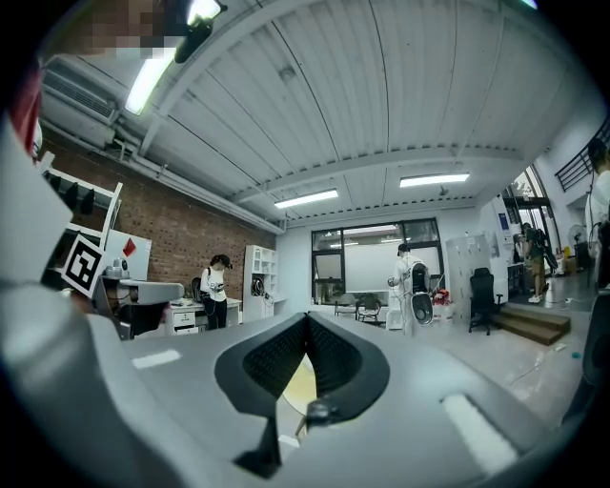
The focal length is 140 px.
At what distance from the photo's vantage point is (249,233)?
3.463 m

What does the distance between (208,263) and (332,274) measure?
3.031 meters

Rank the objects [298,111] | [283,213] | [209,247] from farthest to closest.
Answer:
1. [283,213]
2. [209,247]
3. [298,111]

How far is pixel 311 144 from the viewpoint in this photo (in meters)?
1.685

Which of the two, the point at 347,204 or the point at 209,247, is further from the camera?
the point at 347,204

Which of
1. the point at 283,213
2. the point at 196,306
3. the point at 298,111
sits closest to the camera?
the point at 298,111

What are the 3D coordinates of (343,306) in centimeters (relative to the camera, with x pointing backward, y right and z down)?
(-347.8, 95.0, 170.0)

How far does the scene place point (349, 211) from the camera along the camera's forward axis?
3.685 metres

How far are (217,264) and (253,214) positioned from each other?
1.526m

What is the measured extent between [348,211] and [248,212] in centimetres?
249.3

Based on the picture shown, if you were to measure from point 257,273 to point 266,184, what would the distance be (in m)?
1.980

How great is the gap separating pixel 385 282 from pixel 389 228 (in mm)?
1422

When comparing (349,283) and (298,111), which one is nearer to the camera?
(298,111)

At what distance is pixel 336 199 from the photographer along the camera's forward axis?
313.6 cm

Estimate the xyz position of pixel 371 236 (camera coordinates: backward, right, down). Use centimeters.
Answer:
(-365.0, 172.1, -11.7)

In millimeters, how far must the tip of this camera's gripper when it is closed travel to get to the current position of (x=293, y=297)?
4124

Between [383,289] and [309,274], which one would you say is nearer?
[383,289]

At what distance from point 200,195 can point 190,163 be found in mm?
576

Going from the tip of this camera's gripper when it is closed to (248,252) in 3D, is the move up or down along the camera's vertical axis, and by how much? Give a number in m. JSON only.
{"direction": "down", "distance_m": 0.202}

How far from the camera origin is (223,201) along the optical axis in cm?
239.6

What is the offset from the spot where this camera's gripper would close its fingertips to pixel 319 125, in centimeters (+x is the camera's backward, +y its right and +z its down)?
(-128.5, 15.4, -139.8)

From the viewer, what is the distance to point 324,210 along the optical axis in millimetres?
3702

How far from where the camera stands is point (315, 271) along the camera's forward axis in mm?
4114

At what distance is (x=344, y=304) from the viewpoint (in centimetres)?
345.9

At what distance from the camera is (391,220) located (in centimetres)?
344.1

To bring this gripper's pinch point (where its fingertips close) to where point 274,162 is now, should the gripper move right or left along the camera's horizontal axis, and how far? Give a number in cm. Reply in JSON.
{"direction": "left", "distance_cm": 49.9}

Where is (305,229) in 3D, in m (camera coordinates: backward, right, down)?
(-4.309, -0.048, -0.363)
